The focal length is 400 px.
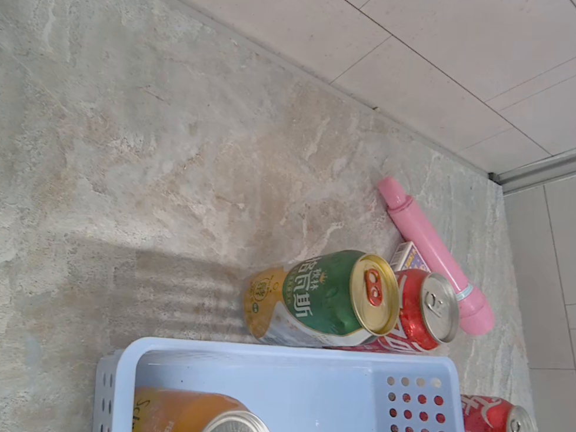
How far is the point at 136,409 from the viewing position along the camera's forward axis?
8.06 inches

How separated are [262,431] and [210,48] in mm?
329

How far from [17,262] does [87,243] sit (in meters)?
0.048

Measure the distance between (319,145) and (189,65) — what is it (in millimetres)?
172

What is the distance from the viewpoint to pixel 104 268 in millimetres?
263

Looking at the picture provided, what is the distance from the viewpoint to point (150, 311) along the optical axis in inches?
11.06

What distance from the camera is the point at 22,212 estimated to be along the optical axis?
0.233 m

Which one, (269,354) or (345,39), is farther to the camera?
(345,39)

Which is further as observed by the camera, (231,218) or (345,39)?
(345,39)

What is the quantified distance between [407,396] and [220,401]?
0.933ft

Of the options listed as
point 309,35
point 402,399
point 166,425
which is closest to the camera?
point 166,425

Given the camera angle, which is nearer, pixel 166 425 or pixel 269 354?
pixel 166 425

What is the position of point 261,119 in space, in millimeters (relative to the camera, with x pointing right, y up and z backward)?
(-31, 90, -419)

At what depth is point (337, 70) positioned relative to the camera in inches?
21.00

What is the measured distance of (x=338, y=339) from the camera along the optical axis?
0.945ft

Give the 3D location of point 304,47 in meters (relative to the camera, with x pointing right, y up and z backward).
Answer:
(0.012, 0.177, -0.489)

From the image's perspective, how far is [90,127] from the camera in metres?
0.284

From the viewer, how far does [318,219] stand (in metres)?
0.442

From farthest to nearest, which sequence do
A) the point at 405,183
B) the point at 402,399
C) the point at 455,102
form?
the point at 455,102 > the point at 405,183 > the point at 402,399

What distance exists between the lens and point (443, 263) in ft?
1.753

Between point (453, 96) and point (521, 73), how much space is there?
0.070m

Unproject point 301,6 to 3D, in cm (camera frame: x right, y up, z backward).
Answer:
(0.7, 19.8, -44.2)

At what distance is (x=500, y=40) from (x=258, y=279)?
0.391 m
